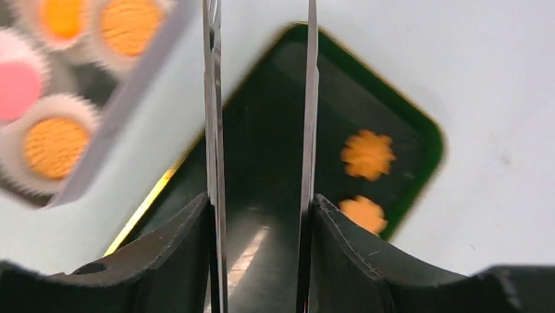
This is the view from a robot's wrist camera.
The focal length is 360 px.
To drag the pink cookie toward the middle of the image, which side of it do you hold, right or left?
right
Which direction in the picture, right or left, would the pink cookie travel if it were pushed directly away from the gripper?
left
